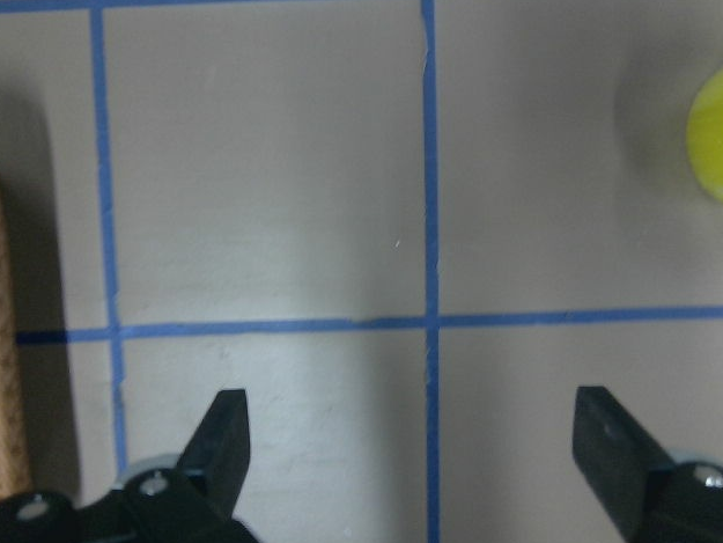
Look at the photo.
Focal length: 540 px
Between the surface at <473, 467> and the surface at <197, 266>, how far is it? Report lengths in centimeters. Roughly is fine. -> 26 centimeters
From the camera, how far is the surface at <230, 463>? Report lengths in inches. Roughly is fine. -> 5 inches
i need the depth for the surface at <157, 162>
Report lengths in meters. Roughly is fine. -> 0.40 meters
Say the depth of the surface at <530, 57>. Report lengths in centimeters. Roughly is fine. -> 39 centimeters
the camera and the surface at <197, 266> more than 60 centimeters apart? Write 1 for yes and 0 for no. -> 0
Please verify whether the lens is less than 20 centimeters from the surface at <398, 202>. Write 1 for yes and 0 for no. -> 0
